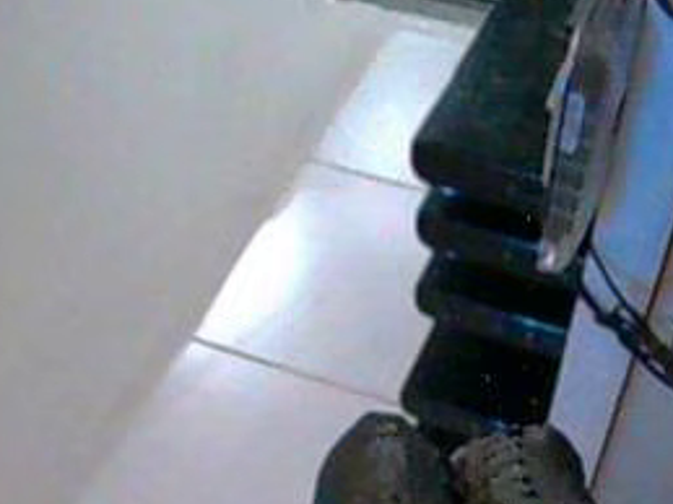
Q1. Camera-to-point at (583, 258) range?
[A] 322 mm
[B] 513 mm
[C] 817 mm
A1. B

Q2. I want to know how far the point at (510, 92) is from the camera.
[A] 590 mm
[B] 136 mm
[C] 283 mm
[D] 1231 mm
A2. A

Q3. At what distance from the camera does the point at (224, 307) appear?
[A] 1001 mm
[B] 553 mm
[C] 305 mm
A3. A

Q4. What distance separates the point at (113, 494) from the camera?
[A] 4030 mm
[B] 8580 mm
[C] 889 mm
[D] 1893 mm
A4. C

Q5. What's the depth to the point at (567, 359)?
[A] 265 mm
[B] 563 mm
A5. B

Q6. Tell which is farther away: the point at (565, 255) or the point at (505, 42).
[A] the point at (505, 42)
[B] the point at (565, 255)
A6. A

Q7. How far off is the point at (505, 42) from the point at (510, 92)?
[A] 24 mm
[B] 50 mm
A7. B

